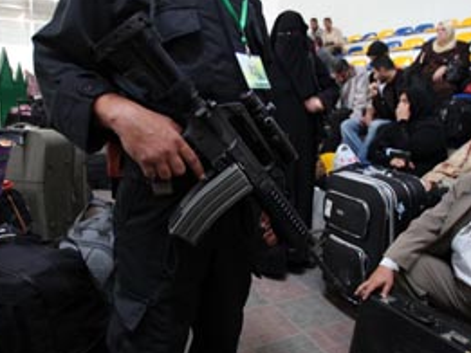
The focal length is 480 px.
Of the black duffel bag located at x=42, y=321 and the rifle magazine, which one is farther from the camera?
[a] the rifle magazine
[b] the black duffel bag

b

Tell me the actual length of the assault rifle.
[a] 39.9 cm
[b] 77.9 cm

b

What distance is the assault rifle from the camera at?
[a] 69.2 cm
[b] 24.8 cm
[c] 41.4 cm
[d] 115.5 cm

d

